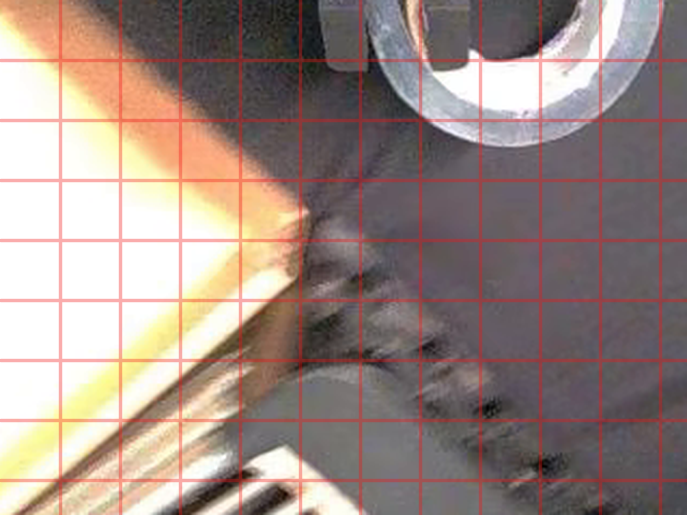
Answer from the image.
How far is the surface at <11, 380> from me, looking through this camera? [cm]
28.5 centimeters

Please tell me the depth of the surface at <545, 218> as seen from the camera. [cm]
24.5 centimeters

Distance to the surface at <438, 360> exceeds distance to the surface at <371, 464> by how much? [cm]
7.5 centimeters

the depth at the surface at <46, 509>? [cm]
24.1 centimeters

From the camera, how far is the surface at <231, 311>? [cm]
22.1 centimeters

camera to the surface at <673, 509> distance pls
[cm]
29.9 centimeters

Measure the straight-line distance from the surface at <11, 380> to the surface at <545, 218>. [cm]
17.9 centimeters

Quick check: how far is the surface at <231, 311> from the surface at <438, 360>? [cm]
7.0 centimeters

